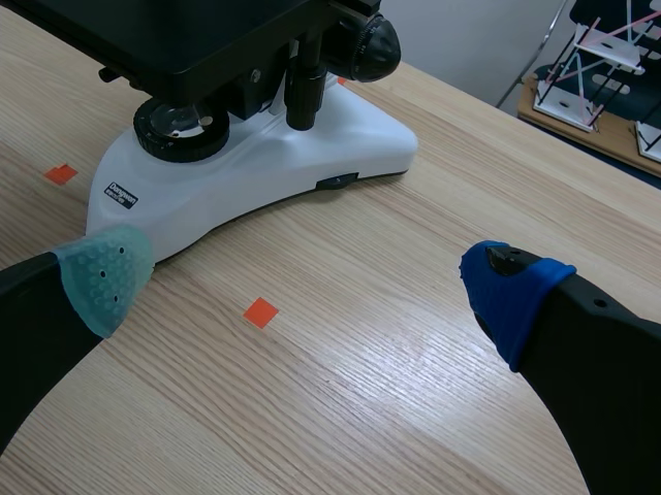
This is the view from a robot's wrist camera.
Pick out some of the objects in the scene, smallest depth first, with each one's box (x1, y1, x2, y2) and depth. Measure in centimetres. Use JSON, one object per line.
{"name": "white and black microscope", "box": [0, 0, 417, 261], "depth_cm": 28.1}
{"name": "orange square sticker", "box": [244, 298, 279, 329], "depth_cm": 30.6}

